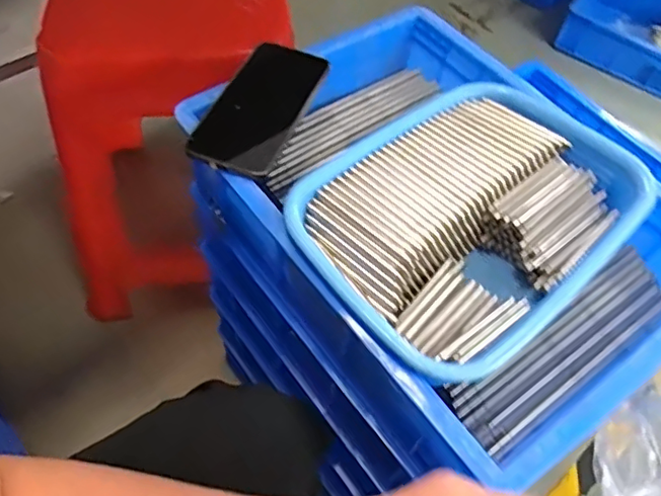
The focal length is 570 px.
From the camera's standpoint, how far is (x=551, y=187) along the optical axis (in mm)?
503

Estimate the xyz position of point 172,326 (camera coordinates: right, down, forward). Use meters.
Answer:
(-0.256, 0.127, 0.922)

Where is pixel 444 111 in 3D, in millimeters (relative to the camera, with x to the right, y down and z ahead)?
(107, -128, 538)

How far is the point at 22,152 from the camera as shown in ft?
3.670

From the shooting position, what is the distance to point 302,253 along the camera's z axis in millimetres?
439

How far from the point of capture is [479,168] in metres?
0.508

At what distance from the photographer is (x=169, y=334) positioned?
3.010 ft

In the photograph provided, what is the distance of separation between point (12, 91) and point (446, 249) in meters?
0.930

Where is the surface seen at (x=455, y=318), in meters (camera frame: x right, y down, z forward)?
(0.097, 0.055, 0.447)

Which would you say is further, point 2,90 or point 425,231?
point 2,90

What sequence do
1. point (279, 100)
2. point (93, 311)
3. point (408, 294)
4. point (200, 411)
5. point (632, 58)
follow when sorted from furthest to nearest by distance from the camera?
point (632, 58) → point (93, 311) → point (279, 100) → point (408, 294) → point (200, 411)

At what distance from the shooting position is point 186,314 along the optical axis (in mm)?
925

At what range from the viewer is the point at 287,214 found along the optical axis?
43.6 cm

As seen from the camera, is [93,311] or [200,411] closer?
[200,411]

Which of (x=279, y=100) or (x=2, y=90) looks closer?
(x=279, y=100)

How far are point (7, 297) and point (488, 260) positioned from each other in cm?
84.6

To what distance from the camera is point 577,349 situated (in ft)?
1.551

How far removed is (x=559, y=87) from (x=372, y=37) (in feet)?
1.452

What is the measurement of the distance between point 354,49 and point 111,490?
0.458m

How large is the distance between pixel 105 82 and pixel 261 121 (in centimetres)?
22.2

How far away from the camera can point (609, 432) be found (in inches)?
32.73

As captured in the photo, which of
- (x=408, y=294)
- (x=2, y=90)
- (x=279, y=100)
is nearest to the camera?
(x=408, y=294)

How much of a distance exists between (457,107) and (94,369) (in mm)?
686
